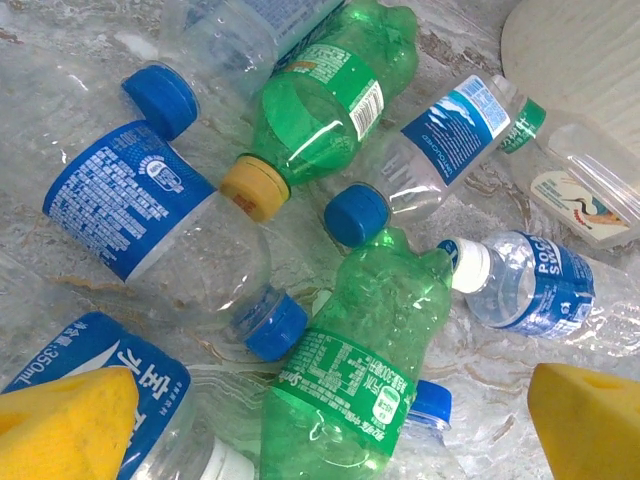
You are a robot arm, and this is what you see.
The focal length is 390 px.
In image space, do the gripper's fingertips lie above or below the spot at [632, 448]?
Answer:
above
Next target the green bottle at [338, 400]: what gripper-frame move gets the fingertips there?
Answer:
0.4 centimeters to the right, 5.3 centimeters down, 4.4 centimeters forward
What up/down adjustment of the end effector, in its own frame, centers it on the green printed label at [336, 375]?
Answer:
4.7 centimeters down
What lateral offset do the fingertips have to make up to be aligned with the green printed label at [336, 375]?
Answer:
0.3 centimeters to the right
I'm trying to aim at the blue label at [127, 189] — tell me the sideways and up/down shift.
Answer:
7.5 centimeters to the left, 2.7 centimeters up
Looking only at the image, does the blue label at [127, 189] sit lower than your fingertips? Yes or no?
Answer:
no
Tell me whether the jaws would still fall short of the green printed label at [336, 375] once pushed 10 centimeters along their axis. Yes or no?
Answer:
no
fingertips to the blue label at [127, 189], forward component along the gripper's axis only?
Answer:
6.8 centimeters
